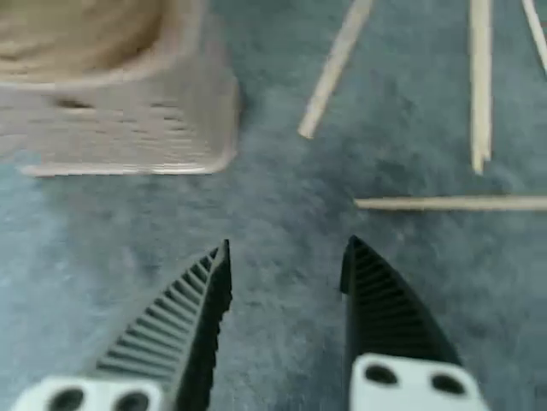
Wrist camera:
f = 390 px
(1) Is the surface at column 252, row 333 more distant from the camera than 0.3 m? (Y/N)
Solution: N
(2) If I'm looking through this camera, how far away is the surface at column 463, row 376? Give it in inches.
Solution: 2.9 in
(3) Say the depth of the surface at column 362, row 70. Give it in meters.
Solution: 0.257 m
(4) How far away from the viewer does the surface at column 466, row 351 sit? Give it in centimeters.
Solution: 23.5 cm
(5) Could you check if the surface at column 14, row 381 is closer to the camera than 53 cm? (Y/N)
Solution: Y
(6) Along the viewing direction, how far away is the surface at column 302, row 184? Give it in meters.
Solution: 0.248 m
